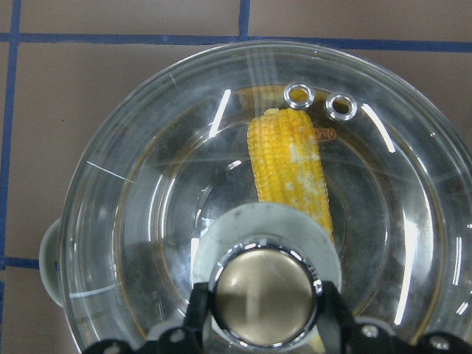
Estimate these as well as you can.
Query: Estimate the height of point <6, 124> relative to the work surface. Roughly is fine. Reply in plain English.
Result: Its height is 0 centimetres.
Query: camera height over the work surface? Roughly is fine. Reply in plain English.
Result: The camera is at 33 centimetres.
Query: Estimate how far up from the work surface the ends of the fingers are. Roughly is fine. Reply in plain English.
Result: The drop is 17 centimetres.
